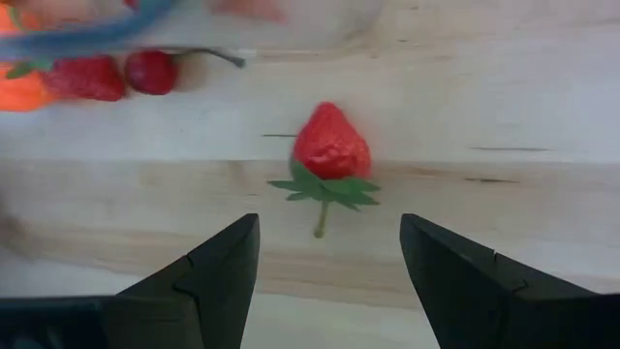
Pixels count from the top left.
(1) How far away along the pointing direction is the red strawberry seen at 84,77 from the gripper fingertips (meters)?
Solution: The gripper's remaining advance to be level with the red strawberry seen at 84,77 is 0.062 m.
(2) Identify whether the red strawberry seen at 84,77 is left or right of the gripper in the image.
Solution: The red strawberry seen at 84,77 lies to the gripper's left.
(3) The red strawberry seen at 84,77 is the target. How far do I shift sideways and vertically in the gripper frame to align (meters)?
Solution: To line the gripper up with the red strawberry seen at 84,77 in its own frame, it should move 0.120 m to the left and 0.046 m up.
